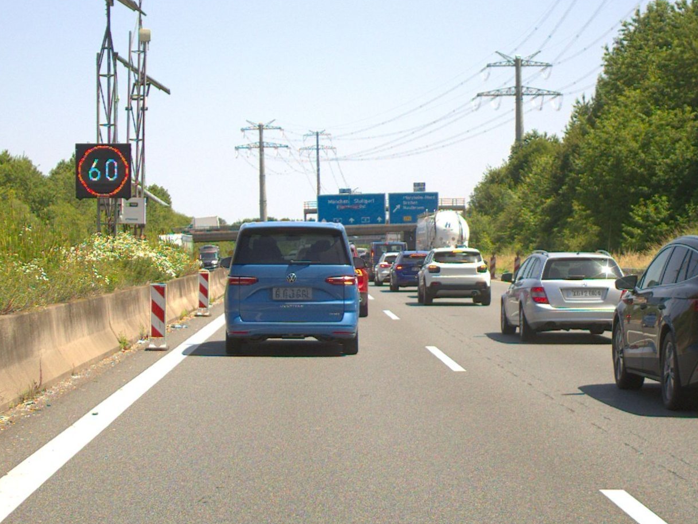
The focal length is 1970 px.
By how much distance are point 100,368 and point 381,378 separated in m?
3.69

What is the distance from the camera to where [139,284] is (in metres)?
32.8

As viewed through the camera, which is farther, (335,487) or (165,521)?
(335,487)

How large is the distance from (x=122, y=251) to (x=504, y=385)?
1309 centimetres

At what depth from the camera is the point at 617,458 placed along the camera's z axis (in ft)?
46.0

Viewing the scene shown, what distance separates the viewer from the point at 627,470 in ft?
43.8

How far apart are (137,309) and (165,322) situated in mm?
3603

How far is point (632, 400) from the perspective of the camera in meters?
19.3

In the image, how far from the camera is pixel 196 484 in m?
12.4

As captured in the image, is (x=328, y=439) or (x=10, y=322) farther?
(x=10, y=322)

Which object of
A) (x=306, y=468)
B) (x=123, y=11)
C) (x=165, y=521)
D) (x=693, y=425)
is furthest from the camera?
(x=123, y=11)

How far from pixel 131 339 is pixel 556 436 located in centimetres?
1354

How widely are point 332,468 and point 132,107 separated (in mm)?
27272

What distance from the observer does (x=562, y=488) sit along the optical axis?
12.2 meters

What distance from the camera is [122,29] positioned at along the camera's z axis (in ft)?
132

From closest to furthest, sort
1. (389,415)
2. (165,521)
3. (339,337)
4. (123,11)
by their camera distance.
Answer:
(165,521) → (389,415) → (339,337) → (123,11)

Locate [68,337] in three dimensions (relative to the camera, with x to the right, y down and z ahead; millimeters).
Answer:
(-3204, 857, 22411)

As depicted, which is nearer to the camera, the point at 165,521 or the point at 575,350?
the point at 165,521

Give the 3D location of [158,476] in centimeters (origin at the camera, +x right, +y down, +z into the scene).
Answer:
(-124, 139, 1280)

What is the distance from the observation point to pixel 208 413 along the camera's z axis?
57.9ft

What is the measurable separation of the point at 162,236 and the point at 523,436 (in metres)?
28.2

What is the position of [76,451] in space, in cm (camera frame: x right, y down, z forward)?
(-200, 137, 1434)

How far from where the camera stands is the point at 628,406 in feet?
60.5
